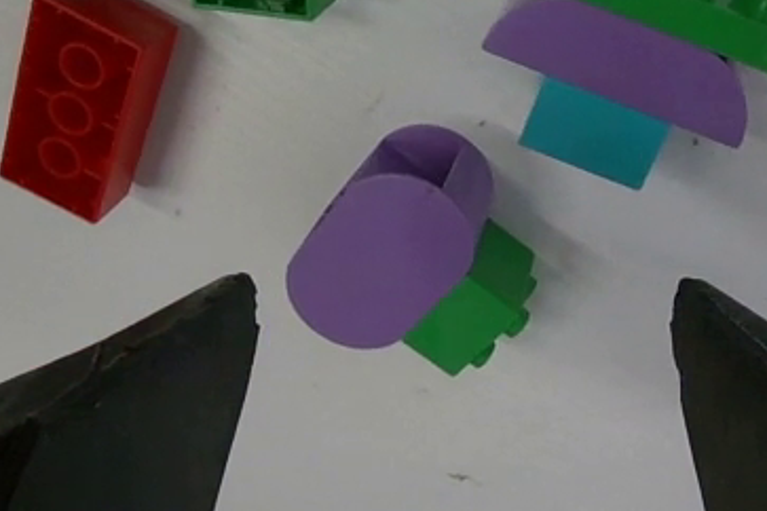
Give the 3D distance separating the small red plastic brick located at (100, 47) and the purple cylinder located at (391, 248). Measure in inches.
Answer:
Around 3.7 inches.
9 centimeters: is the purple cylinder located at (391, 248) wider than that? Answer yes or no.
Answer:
no
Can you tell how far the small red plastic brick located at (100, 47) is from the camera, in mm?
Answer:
Around 218 millimeters.
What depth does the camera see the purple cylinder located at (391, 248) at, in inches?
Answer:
Its depth is about 8.7 inches.
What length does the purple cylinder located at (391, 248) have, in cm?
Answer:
Maybe 6.9 centimeters.
